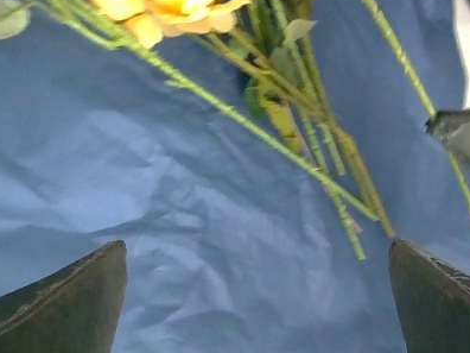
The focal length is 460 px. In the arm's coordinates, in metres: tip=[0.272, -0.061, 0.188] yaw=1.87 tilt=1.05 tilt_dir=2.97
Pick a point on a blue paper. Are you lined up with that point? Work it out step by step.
Blue paper: at (260, 352)
Spot straight below the gripper: (89, 225)
Error right in the picture ≈ 0.134 m
Error up in the picture ≈ -0.108 m
Picture right, in the arm's axes = (cos(yaw), sin(yaw)) = (cos(1.87), sin(1.87)) = (-0.295, 0.956)
Picture up, in the arm's axes = (-sin(yaw), cos(yaw)) = (-0.956, -0.295)
Move = error right · picture right + error up · picture up = 0.134 · (-0.295, 0.956) + (-0.108) · (-0.956, -0.295) = (0.064, 0.160) m
New position = tip + move = (0.272, -0.061) + (0.064, 0.160) = (0.336, 0.099) m
Distance to move = √(0.064² + 0.160²) = 0.172 m
Lined up (within 0.02 m)? 0.172 ≥ 0.02, so no
